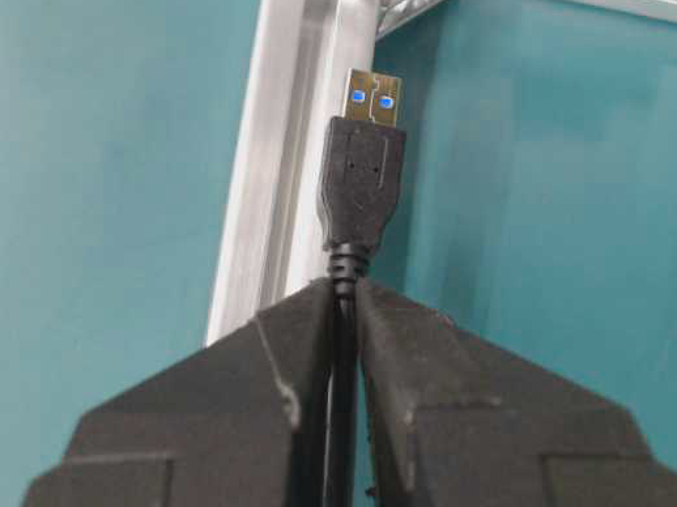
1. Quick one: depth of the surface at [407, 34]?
About 24.7 cm
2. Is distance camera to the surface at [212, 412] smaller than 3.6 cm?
No
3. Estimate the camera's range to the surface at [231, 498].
About 6.8 cm
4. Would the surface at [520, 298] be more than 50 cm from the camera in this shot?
No
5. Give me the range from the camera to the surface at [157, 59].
About 23.5 cm
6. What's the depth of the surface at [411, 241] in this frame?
About 23.0 cm
